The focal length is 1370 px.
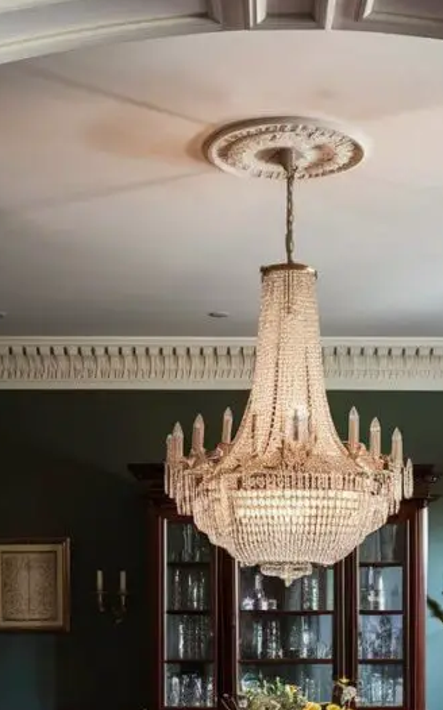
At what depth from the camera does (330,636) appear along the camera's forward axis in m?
7.09

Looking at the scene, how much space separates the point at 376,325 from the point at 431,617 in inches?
64.3

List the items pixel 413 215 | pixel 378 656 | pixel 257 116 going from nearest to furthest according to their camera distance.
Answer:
pixel 257 116
pixel 413 215
pixel 378 656

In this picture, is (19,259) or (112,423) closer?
(19,259)

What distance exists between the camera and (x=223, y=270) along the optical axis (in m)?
5.83

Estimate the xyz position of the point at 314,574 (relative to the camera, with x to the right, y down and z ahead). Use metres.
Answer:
(0.48, 1.14, 7.10)

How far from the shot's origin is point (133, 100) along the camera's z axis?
3.75m

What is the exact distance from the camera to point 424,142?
4055mm

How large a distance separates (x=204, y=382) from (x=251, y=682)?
1.63 m

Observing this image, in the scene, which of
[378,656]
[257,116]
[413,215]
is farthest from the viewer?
[378,656]

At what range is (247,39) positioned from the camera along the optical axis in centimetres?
328

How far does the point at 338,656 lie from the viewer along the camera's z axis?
7036mm

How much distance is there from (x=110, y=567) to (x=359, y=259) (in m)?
2.70

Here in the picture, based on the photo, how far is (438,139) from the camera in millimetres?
4034

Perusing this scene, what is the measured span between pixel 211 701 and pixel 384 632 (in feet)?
3.14

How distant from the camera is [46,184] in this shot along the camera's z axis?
4569 millimetres

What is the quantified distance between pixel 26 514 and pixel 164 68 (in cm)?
444

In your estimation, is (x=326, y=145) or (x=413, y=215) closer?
(x=326, y=145)

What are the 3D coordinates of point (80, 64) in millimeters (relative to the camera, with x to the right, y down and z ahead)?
(-356, -734, 3449)

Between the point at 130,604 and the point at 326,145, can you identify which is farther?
the point at 130,604

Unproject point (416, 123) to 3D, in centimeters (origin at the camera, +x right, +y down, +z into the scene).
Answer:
(56, -66, 388)

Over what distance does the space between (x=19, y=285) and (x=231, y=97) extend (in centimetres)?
258

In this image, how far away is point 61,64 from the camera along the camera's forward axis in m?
3.44
